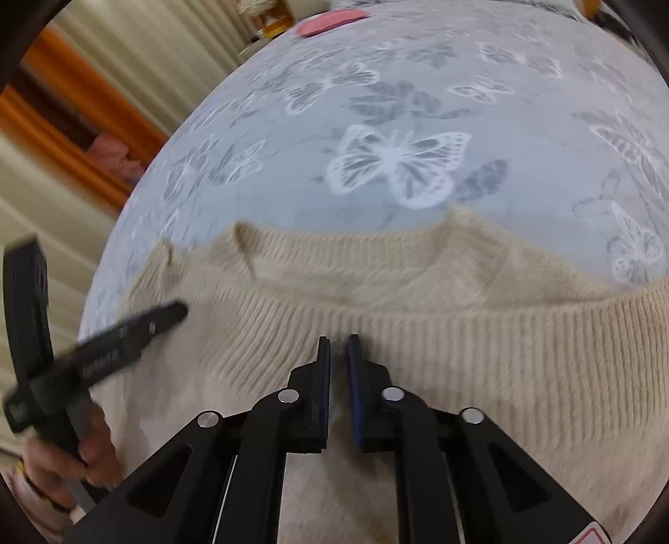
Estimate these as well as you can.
Which is nearer in depth, the spot at (539,267) or the spot at (274,216)?
Answer:
spot at (539,267)
Which is nearer in depth, the spot at (320,60) or the spot at (337,355)?
Answer:
spot at (337,355)
Which is nearer in depth, the spot at (453,218) or the spot at (281,432)?
Answer:
spot at (281,432)
For this image, determine the depth of the spot at (518,152). Answer in cm. Just the number.
Answer:
13.5
I'm wondering how far the spot at (274,216) is from the spot at (518,152). Answer in cm. Just the number.
Answer:
19.5
Find the distance between the spot at (453,218) and the spot at (539,267). Answer in cm. Just the number.
Answer:
4.8
